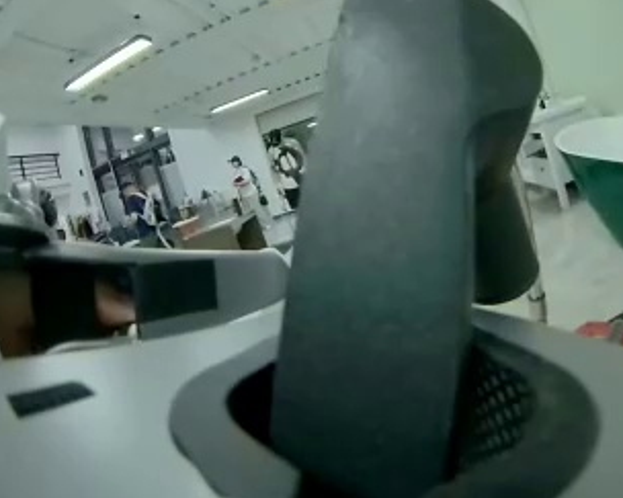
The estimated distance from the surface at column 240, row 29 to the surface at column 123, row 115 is 2.37 m.
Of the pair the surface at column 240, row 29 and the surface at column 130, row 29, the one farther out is the surface at column 240, row 29.
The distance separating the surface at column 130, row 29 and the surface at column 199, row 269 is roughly 3.61 m.
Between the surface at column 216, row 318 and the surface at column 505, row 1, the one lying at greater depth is the surface at column 505, row 1.
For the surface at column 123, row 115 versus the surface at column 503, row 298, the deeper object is the surface at column 123, row 115.
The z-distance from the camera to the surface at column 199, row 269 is 0.13 m.
